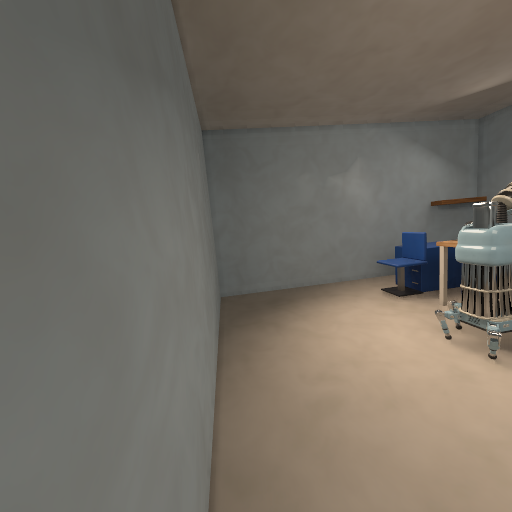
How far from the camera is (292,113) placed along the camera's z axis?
330.5 cm

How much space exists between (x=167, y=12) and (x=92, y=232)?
67.36 inches

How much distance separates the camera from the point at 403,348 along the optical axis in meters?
1.934

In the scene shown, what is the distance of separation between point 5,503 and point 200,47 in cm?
267.7

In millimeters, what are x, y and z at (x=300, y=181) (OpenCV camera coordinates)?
(747, -1251, 3870)

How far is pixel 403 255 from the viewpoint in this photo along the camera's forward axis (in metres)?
3.374

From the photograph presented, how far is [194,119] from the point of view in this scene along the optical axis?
2442 mm

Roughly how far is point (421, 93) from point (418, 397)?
144.86 inches

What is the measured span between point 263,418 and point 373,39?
314.4 cm

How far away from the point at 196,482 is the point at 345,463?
704 mm

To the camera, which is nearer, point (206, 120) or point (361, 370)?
point (361, 370)

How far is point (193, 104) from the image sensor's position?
2533 mm

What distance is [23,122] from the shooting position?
0.234 metres

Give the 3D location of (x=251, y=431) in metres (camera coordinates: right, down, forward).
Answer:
(-0.025, 0.977, 1.284)

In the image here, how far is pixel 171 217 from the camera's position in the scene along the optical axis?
33.59 inches

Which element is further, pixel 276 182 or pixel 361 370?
pixel 276 182

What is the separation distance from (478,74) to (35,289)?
14.544 feet

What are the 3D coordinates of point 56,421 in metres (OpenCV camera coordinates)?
(-0.202, 0.168, 0.234)

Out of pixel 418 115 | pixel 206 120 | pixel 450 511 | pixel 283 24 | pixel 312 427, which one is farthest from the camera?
pixel 418 115

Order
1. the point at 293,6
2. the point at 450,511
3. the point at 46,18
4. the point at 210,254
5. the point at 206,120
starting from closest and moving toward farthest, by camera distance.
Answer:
the point at 46,18 < the point at 450,511 < the point at 293,6 < the point at 210,254 < the point at 206,120

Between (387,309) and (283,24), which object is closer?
(283,24)

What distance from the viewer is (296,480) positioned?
101.8 centimetres

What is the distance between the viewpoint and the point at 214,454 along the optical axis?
1172mm
